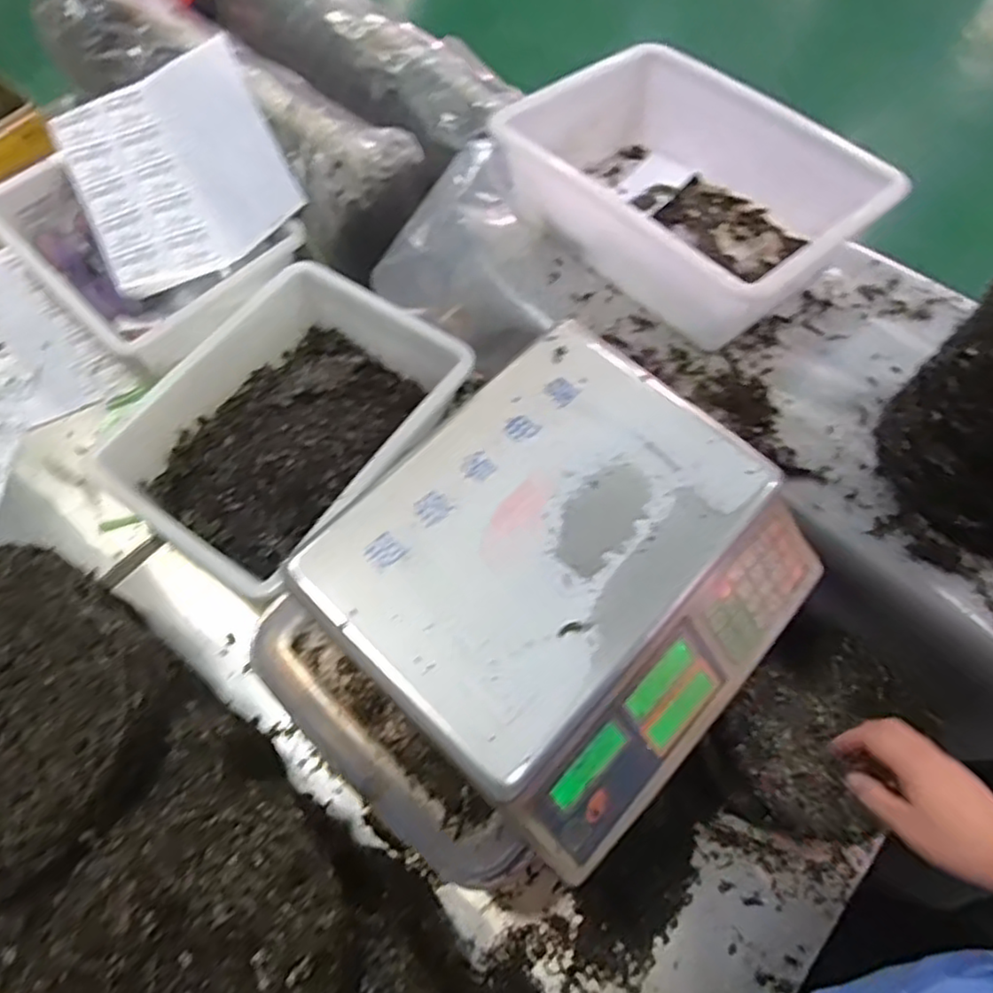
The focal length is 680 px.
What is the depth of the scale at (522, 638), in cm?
55.2
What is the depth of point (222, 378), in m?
0.742
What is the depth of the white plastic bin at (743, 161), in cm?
74.7
